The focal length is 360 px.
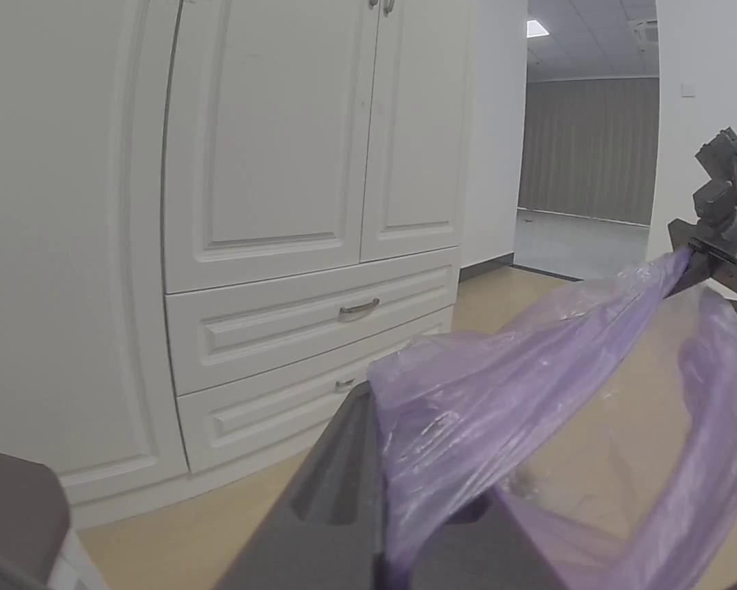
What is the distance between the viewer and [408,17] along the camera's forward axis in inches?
25.17

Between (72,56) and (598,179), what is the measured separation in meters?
4.827

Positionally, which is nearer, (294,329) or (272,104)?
(272,104)

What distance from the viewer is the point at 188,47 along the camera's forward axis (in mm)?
400

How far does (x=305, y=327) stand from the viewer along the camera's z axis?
2.375ft

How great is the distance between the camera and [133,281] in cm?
47.5

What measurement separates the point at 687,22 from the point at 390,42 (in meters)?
2.198

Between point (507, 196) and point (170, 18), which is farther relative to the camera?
point (507, 196)

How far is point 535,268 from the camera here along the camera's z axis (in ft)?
8.448

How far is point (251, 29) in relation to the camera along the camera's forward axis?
447mm

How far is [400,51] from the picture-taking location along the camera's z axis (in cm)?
65.9

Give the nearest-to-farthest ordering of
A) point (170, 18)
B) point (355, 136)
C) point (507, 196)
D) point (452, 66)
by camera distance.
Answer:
point (170, 18) → point (355, 136) → point (452, 66) → point (507, 196)

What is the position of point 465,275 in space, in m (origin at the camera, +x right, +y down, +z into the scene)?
(0.609, -0.114, 2.207)

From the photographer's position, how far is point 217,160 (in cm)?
49.9

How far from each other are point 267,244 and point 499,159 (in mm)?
2020

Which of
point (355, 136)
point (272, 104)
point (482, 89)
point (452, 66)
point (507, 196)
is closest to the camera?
point (272, 104)

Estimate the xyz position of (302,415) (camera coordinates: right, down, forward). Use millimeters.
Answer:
(-146, 270, 794)

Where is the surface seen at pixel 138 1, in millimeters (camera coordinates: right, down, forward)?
(-329, -374, 327)

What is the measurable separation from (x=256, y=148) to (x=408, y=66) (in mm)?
424

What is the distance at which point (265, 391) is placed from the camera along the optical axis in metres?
0.704

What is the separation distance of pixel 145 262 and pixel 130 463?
1.196 ft

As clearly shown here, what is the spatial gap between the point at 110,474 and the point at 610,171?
196.49 inches

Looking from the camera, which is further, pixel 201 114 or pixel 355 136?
pixel 355 136
